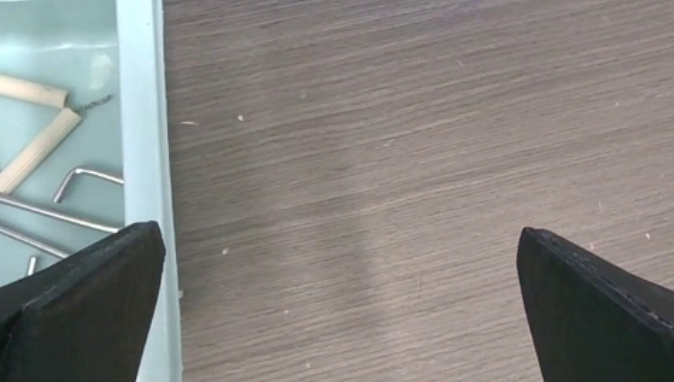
Input: Guess how far point x=168, y=200 is from the lens.
Output: 19.4 centimeters.
Input: Let me know the depth of point x=302, y=60.
Output: 34.4 centimeters.
Input: Estimate the distance from the camera to point x=202, y=254.
Output: 33.0 centimeters.
Input: What's the z-distance of point x=388, y=188 from the camera?
Output: 34.1 centimeters.
Input: For the log: distance between point x=202, y=254 and point x=388, y=188?
Output: 10.7 centimeters.
Input: Tell me if point x=395, y=225 is nearer to the camera than 80 centimeters. (yes/no)
Output: Yes.
Input: How far apart, point to point, are point x=395, y=225 and point x=178, y=7?
Output: 17.2 centimeters.
Input: Let me know the depth of point x=277, y=56.
Output: 34.4 centimeters.
